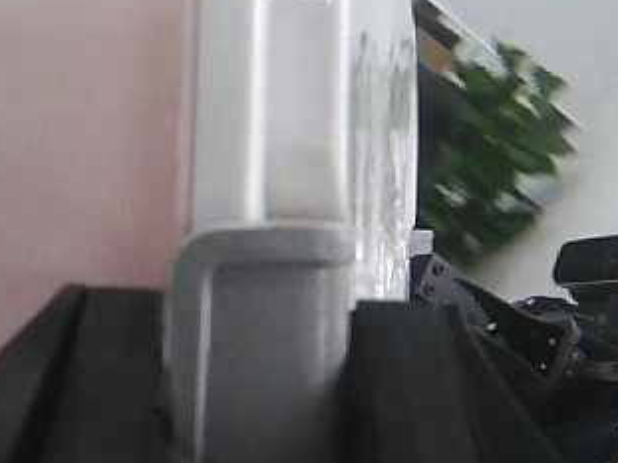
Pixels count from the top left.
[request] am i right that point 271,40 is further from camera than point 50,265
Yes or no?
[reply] No.
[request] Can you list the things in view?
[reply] Dark gripper fingers, a grey and white object, a shiny clear-looking surface, a green plant, black mechanical parts, a pinkish surface, a pale wall
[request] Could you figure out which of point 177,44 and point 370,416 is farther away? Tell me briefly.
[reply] Point 177,44 lies farther out.
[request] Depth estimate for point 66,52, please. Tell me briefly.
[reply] I'd say 13 cm.
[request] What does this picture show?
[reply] It shows a blurry close-up of a pale grey and white object between dark gripper fingers, with a leafy green plant and some black mechanical parts behind it.
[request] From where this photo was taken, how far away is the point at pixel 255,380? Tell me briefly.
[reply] About 10 cm from the camera.
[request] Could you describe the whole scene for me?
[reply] A pale grey and white object with a rounded corner fills the middle of the view, with dark gripper fingers on either side at the bottom. A plain pinkish surface takes up the left, while on the right there are green leaves and black mechanical parts against a pale wall. The view looks tilted, and much of it is blurry.
